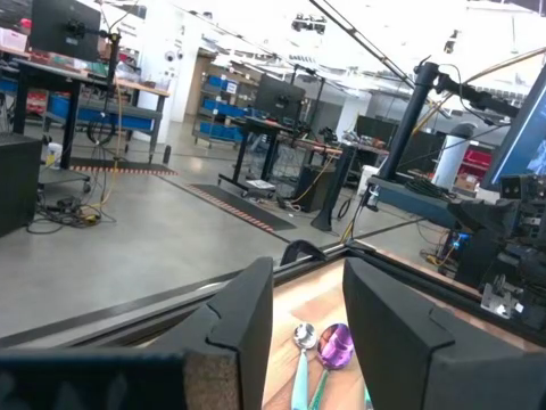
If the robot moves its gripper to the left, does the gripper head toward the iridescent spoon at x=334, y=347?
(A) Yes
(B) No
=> (B) No
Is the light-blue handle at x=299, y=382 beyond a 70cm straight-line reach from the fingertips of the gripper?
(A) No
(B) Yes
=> (A) No
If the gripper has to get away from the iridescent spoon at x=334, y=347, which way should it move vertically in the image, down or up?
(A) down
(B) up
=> (B) up
